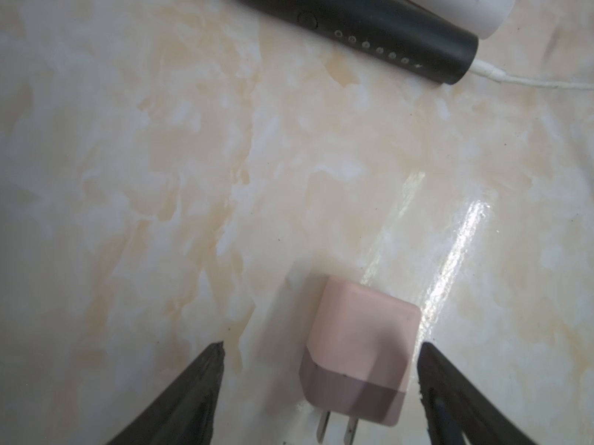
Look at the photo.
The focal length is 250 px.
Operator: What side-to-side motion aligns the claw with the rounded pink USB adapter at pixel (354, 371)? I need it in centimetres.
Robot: 1.2 centimetres right
